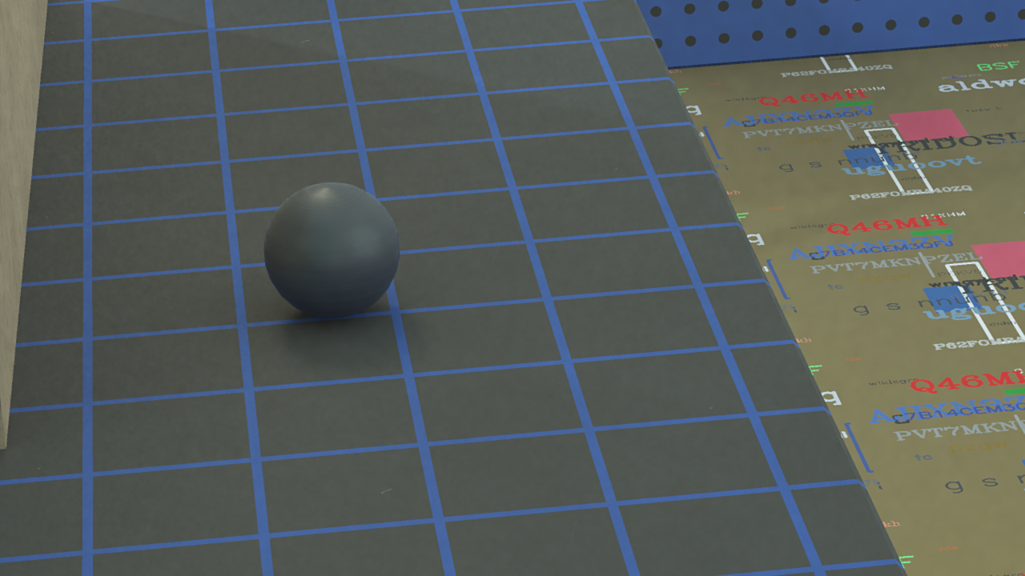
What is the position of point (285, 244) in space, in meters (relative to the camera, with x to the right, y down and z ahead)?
(-0.065, -0.013, 0.979)

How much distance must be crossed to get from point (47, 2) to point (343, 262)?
34.8 centimetres

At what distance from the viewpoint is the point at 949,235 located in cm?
265.5

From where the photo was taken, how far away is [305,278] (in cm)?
97.8

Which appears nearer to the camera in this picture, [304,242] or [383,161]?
[304,242]

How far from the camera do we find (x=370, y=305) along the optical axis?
0.991m

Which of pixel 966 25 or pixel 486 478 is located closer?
pixel 486 478

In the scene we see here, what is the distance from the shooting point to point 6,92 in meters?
1.032

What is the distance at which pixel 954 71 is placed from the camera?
299.7 cm

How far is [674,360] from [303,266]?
0.110 metres

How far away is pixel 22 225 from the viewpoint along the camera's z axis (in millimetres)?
1059

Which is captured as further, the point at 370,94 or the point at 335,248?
the point at 370,94

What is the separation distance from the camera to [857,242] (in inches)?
104.40

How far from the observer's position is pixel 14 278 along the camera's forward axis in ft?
3.298

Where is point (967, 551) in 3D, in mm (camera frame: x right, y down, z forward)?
(291, 169, 2175)

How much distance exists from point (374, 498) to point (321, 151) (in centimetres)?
25.7

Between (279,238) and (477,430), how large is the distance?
0.097 meters

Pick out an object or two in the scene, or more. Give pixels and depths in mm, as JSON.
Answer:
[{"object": "ball", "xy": [331, 250], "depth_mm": 975}]
